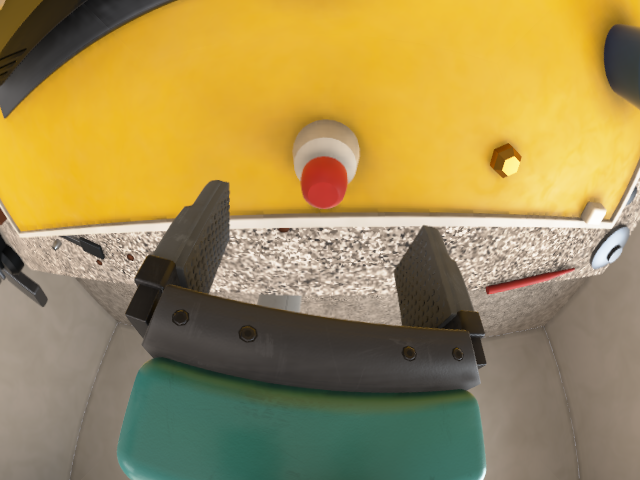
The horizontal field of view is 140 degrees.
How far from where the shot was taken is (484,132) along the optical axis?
6.82 inches

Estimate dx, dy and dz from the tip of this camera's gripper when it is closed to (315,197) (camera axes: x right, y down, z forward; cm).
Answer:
(-0.4, -2.1, 2.2)

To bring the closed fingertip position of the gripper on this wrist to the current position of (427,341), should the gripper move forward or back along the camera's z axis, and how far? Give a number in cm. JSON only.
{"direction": "back", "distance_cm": 6.3}

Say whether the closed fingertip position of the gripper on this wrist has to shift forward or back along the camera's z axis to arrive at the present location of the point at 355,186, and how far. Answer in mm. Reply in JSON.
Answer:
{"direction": "forward", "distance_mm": 90}

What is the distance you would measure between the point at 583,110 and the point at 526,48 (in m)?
0.095

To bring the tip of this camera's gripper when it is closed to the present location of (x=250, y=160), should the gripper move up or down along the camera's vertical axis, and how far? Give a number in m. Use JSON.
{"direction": "up", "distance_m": 0.062}

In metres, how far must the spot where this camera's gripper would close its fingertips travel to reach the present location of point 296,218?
0.111

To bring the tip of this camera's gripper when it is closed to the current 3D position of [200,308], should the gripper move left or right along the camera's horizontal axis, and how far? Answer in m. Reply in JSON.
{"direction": "left", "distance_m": 0.032}

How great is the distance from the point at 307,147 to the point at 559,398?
3.192 meters

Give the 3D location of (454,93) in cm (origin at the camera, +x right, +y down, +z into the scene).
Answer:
(10.0, -10.9, 15.6)

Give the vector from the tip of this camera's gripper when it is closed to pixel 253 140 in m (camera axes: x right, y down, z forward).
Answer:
(-0.054, -0.075, 0.063)

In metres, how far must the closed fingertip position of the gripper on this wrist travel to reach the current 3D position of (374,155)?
0.102

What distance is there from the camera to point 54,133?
0.170 m

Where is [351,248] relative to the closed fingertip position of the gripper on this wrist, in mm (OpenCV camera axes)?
(40, 15, 210)

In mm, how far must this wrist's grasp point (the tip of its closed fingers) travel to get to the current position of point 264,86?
119

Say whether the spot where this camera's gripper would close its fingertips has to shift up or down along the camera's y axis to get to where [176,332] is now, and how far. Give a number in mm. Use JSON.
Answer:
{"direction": "down", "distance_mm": 27}

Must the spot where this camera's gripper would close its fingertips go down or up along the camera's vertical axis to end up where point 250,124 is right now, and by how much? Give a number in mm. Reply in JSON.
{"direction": "up", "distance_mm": 85}

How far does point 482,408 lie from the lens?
1.659 meters

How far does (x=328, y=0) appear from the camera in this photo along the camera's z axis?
0.119m

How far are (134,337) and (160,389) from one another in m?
3.323
